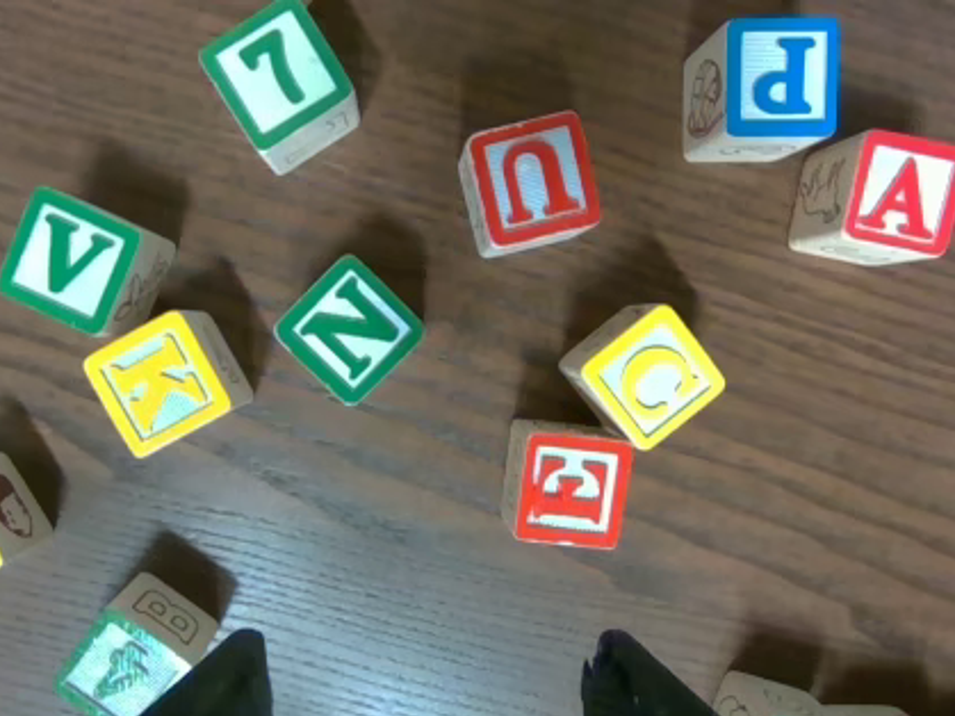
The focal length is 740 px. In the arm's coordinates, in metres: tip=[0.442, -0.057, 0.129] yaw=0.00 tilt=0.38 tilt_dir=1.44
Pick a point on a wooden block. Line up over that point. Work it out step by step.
Wooden block: pixel (880, 190)
Where the gripper would land: (396, 483)
Offset right in the image ≈ 0.126 m
Offset up in the image ≈ 0.085 m
Image right, in the arm's axes = (cos(yaw), sin(yaw)) = (cos(0.00), sin(0.00)) = (1.000, 0.000)
Image up, in the arm's axes = (-sin(yaw), cos(yaw)) = (0.000, 1.000)
Move = offset right × image right + offset up × image up = 0.126 × (1.000, 0.000) + 0.085 × (0.000, 1.000) = (0.126, 0.085) m
New position = tip + move = (0.442, -0.057) + (0.126, 0.085) = (0.568, 0.028) m
Distance to move = √(0.126² + 0.085²) = 0.152 m
Lined up before moving (within 0.02 m)? 0.152 ≥ 0.02, so no
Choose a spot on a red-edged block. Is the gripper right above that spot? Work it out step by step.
Red-edged block: pixel (525, 172)
Where the gripper would land: (396, 483)
Offset right in the image ≈ 0.031 m
Offset up in the image ≈ 0.087 m
Image right, in the arm's axes = (cos(yaw), sin(yaw)) = (cos(0.00), sin(0.00)) = (1.000, 0.000)
Image up, in the arm's axes = (-sin(yaw), cos(yaw)) = (0.000, 1.000)
Move = offset right × image right + offset up × image up = 0.031 × (1.000, 0.000) + 0.087 × (0.000, 1.000) = (0.031, 0.087) m
New position = tip + move = (0.442, -0.057) + (0.031, 0.087) = (0.473, 0.030) m
Distance to move = √(0.031² + 0.087²) = 0.092 m
Lined up (within 0.02 m)? 0.092 ≥ 0.02, so no
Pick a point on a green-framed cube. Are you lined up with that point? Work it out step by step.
Green-framed cube: pixel (349, 329)
Where the gripper would land: (396, 483)
Offset right in the image ≈ -0.013 m
Offset up in the image ≈ 0.046 m
Image right, in the arm's axes = (cos(yaw), sin(yaw)) = (cos(0.00), sin(0.00)) = (1.000, 0.000)
Image up, in the arm's axes = (-sin(yaw), cos(yaw)) = (0.000, 1.000)
Move = offset right × image right + offset up × image up = -0.013 × (1.000, 0.000) + 0.046 × (0.000, 1.000) = (-0.013, 0.046) m
New position = tip + move = (0.442, -0.057) + (-0.013, 0.046) = (0.429, -0.011) m
Distance to move = √((-0.013)² + 0.046²) = 0.048 m
Lined up (within 0.02 m)? 0.048 ≥ 0.02, so no
